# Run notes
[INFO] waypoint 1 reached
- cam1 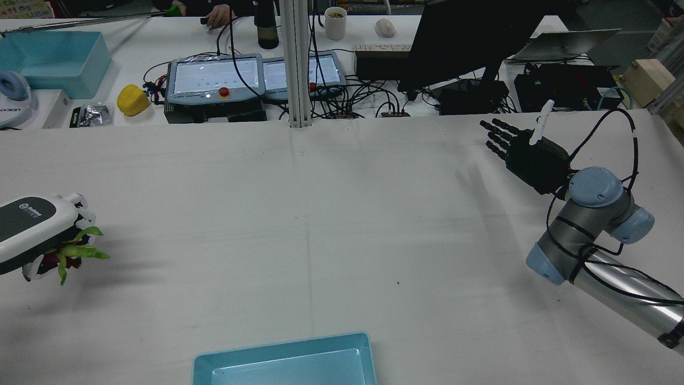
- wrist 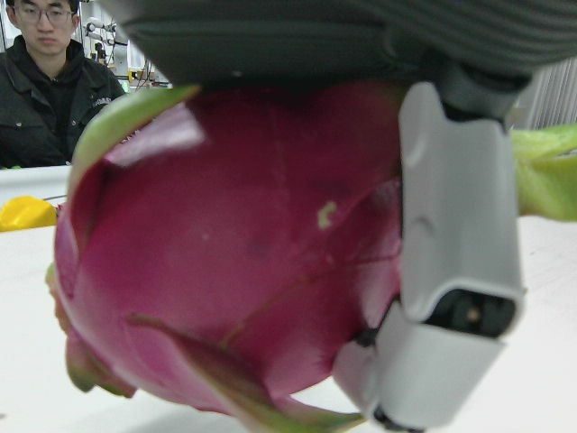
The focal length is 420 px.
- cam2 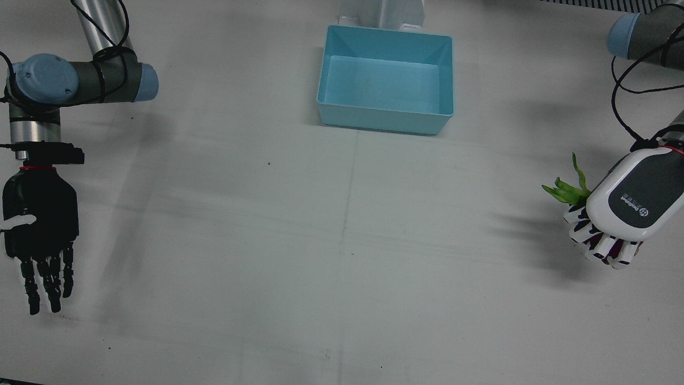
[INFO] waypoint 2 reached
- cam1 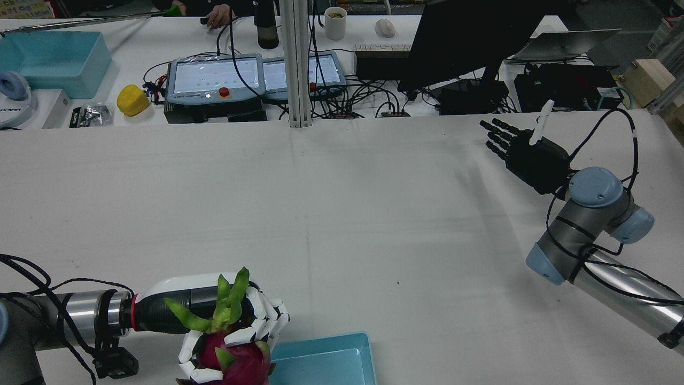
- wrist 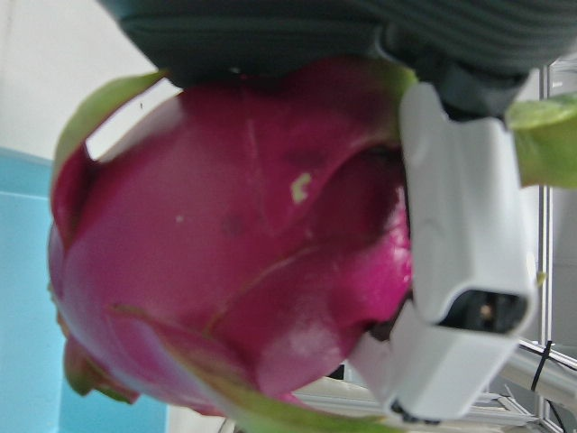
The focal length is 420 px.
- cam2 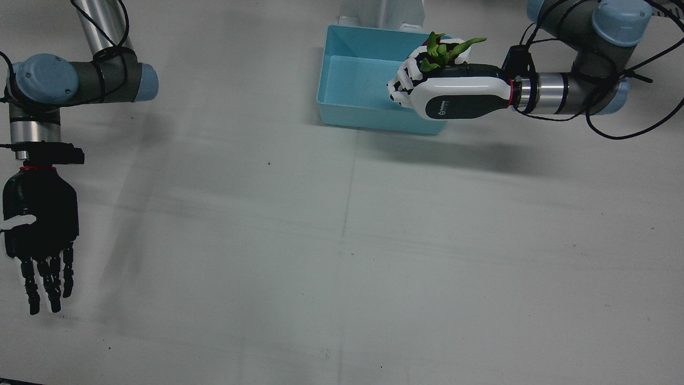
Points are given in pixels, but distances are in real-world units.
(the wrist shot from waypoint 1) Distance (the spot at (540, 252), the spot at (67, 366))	0.552 m
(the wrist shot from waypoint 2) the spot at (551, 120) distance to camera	0.096 m
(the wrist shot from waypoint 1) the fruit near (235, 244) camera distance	0.093 m
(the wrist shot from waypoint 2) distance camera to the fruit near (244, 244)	0.091 m
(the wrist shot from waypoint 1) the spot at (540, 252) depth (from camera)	0.526 m
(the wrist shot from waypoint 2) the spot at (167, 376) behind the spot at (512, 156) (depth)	0.029 m
